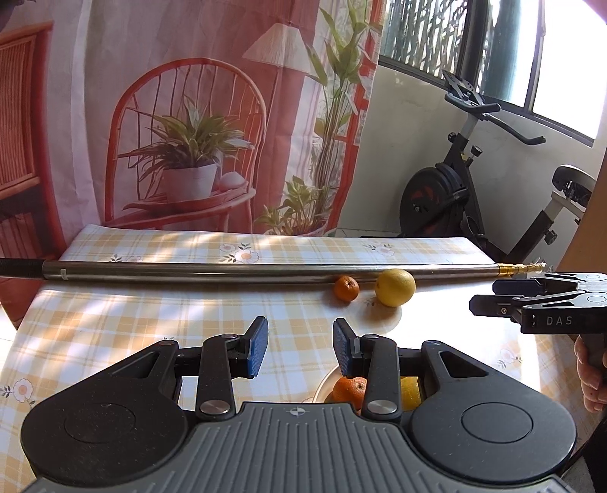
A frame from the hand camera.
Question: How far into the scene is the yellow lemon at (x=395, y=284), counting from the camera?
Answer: 36.8 cm

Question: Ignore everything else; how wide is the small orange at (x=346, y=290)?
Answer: 3.5 cm

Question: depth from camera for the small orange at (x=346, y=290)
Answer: 37.8 cm

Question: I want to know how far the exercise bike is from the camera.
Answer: 119.7 cm

